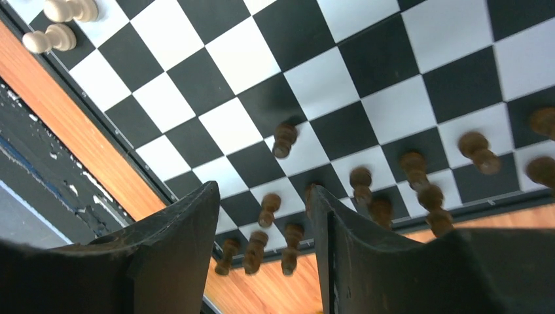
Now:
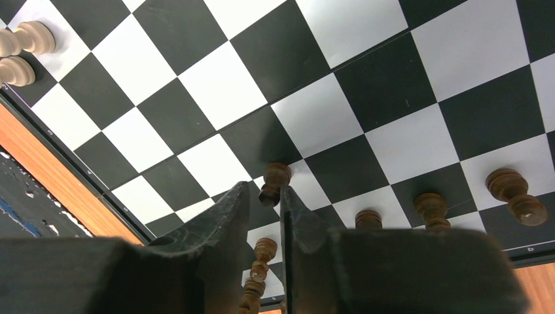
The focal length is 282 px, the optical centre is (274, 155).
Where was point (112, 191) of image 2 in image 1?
[136, 150]
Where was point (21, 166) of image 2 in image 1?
[48, 128]
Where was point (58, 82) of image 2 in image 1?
[97, 48]
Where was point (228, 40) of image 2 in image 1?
[251, 15]
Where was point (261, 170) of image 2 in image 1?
[272, 130]
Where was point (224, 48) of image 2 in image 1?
[247, 22]
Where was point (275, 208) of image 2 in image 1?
[281, 165]
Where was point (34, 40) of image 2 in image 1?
[82, 9]
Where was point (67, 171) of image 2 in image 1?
[91, 134]
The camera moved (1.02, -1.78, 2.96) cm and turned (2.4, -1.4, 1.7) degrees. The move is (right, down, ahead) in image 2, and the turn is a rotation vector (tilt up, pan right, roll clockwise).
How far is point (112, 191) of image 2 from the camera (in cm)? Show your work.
In image 1: (136, 150)
Lens distortion: small
With the camera's turn undone = (136, 150) rotated by (-2.4, 1.4, -1.7) degrees = (144, 166)
Shift in x = 144 - 112 = 32 px
Pixels from centre = 144 - 274 = -130 px
Depth = (focal length · move right - pixels from centre · move ahead) / shift = (282 · 1.02 - (-130) · 2.96) / 32 = (287.64 - (-384.8)) / 32 = 672.44 / 32 = 21.0 cm
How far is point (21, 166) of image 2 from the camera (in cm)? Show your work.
In image 1: (48, 128)
Lens distortion: small
With the camera's turn undone = (48, 128) rotated by (-2.4, 1.4, -1.7) degrees = (59, 147)
Shift in x = 59 - 21 = 38 px
Pixels from centre = 59 - 274 = -215 px
Depth = (focal length · move right - pixels from centre · move ahead) / shift = (282 · 1.02 - (-215) · 2.96) / 38 = (287.64 - (-636.4)) / 38 = 924.04 / 38 = 24.3 cm
